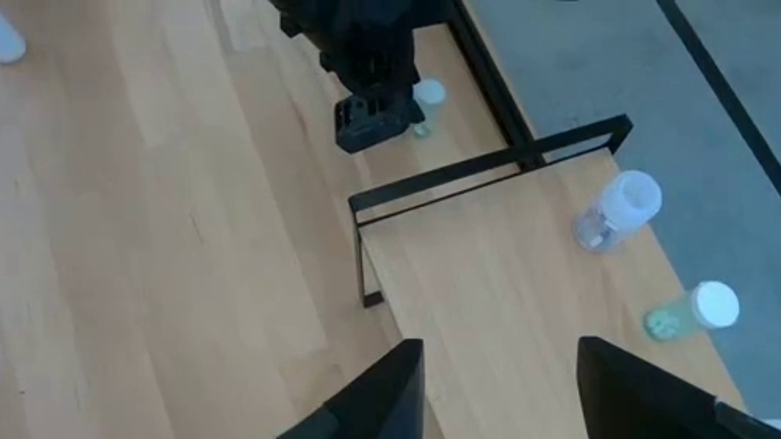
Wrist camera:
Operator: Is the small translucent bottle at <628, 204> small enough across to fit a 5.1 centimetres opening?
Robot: Yes
